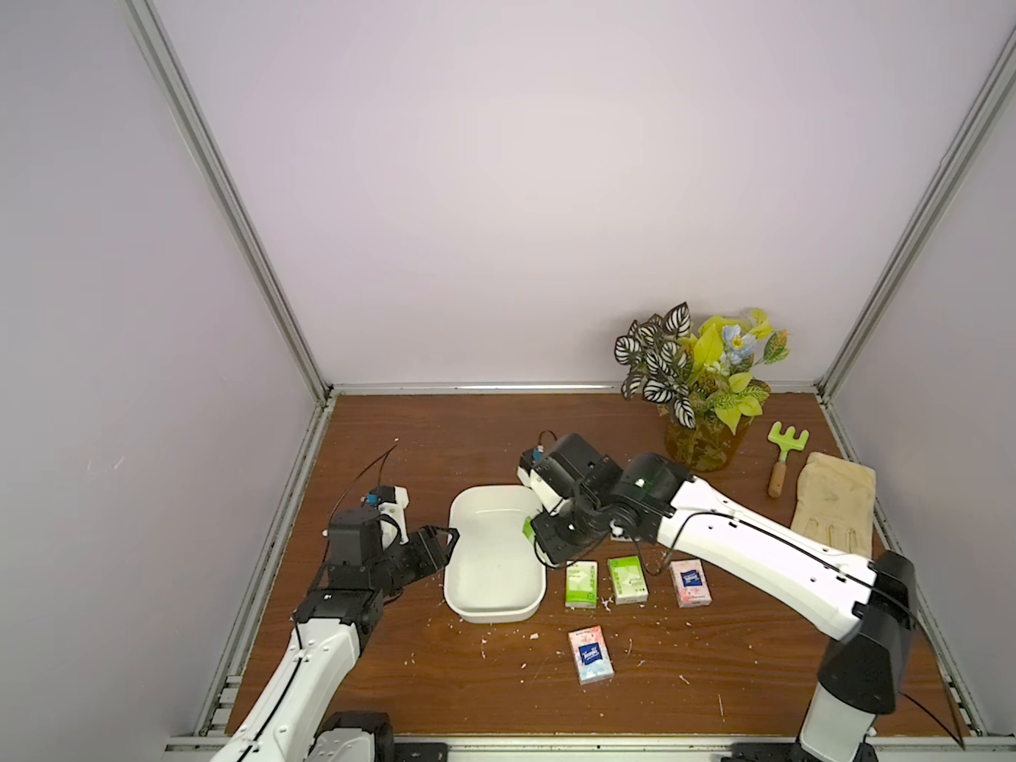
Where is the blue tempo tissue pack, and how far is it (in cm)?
(593, 659), 82.5 cm
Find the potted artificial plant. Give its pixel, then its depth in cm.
(705, 385), 93.2 cm
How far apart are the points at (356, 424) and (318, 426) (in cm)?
11.6
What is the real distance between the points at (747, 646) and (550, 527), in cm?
43.4
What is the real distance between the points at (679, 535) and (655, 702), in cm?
43.7
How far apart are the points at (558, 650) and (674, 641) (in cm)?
18.9
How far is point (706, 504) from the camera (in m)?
0.51
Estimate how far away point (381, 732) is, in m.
0.68
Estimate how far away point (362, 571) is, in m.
0.65
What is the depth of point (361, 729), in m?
0.65
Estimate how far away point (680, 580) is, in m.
0.91
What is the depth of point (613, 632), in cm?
88.0
